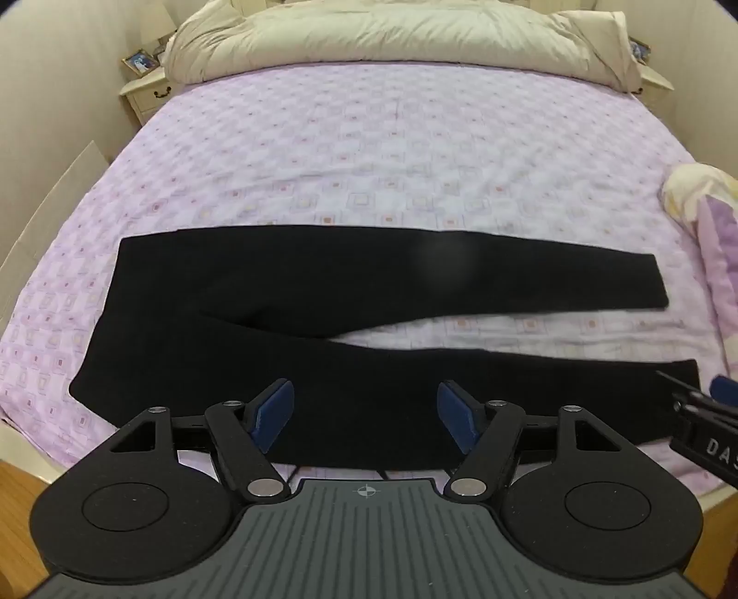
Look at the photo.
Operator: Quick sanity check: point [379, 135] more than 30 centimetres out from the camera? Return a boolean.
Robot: true
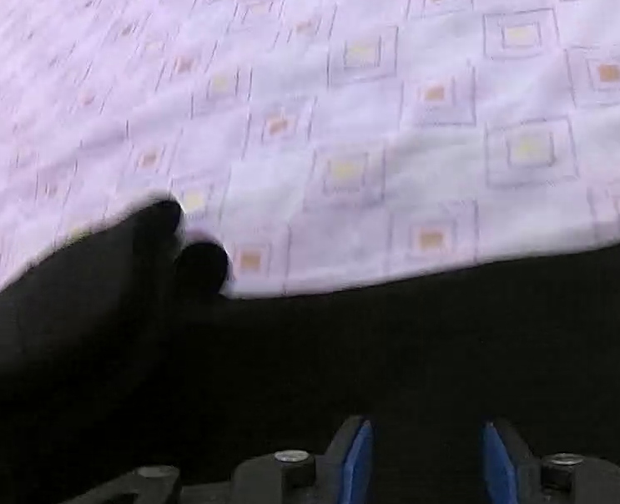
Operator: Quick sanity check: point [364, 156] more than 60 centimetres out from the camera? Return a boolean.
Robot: false
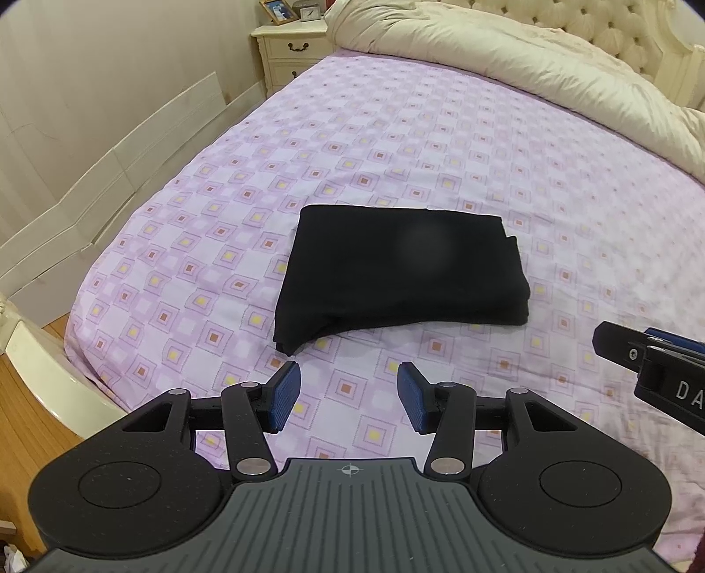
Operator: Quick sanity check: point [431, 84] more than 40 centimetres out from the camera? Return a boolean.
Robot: true
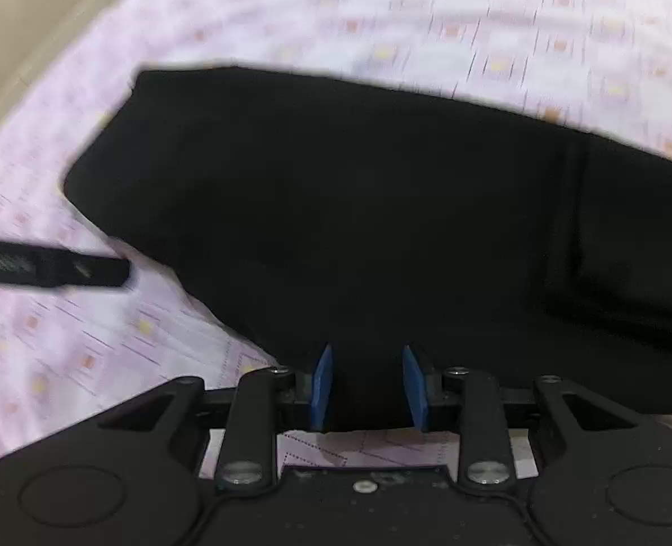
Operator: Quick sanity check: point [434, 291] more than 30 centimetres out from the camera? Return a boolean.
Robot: false
